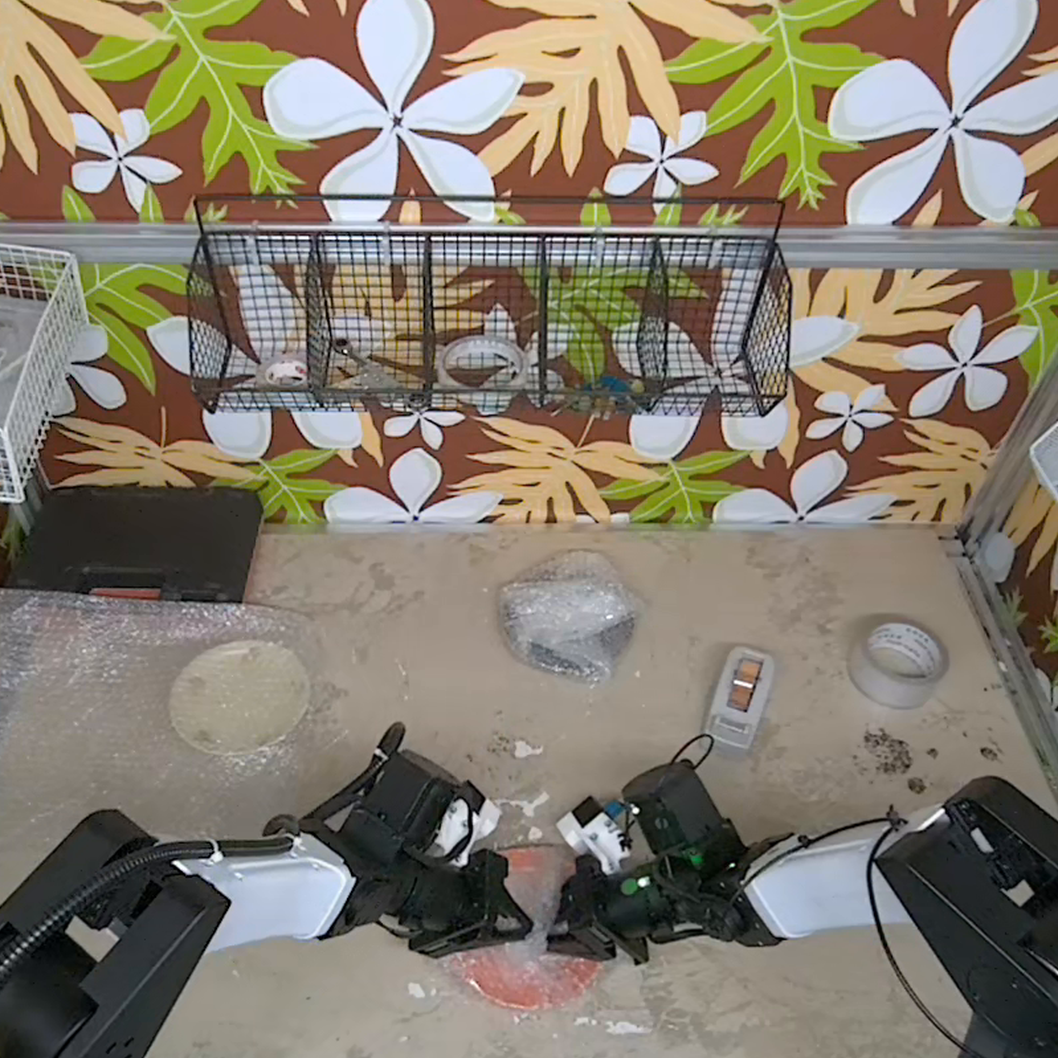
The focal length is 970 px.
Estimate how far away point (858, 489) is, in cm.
121.7
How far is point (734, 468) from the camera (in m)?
1.198
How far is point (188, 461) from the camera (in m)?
1.194
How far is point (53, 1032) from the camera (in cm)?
46.0
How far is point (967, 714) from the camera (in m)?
1.058
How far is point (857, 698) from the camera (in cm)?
107.3
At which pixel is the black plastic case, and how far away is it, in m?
(166, 542), 1.210 m
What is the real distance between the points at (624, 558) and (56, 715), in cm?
68.3
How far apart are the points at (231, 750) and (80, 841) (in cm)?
48.7
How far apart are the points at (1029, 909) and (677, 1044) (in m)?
0.406
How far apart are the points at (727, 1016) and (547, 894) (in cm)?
19.3
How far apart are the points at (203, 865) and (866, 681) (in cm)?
78.6
